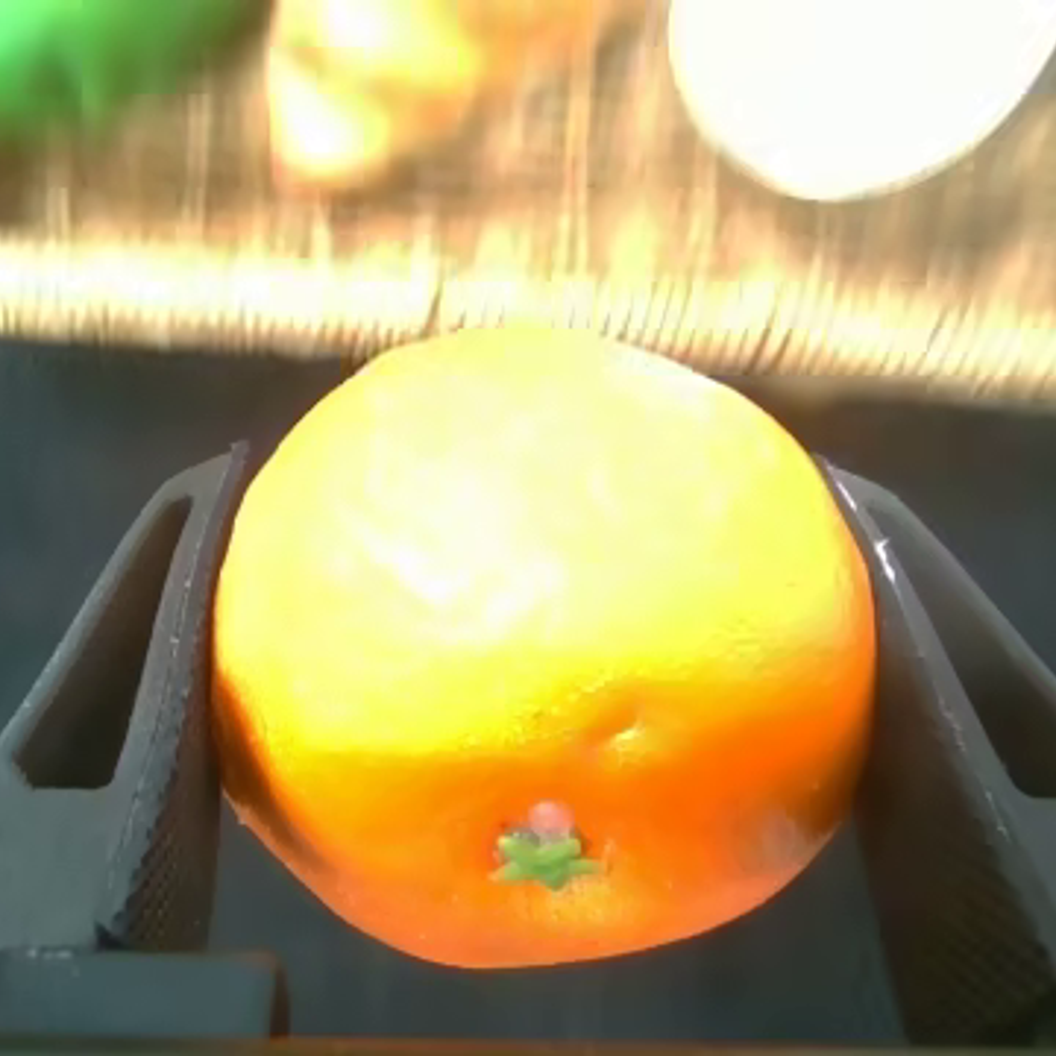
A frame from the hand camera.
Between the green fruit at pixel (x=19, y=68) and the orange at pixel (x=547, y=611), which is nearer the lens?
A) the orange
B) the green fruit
A
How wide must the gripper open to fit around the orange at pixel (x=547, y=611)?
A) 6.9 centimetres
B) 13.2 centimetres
A
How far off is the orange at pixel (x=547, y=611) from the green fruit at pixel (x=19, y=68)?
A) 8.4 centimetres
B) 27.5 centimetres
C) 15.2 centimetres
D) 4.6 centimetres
C
